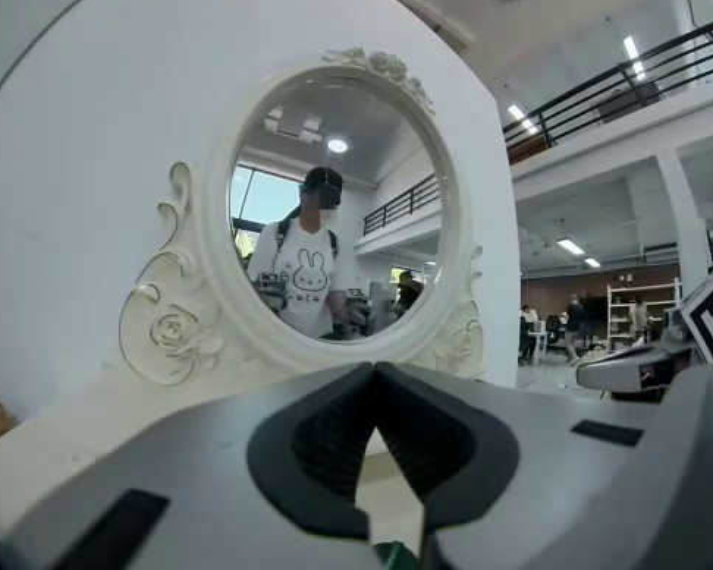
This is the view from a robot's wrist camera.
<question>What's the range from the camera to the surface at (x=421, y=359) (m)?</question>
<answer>0.408 m</answer>
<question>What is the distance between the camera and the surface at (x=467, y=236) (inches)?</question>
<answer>17.8 in</answer>
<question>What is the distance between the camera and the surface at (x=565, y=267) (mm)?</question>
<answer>4361 mm</answer>
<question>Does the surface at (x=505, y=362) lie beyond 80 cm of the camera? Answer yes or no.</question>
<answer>no</answer>
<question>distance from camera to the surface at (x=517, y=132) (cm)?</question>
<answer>224.5 cm</answer>
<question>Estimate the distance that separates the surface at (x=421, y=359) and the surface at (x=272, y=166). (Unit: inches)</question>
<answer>17.5 in</answer>
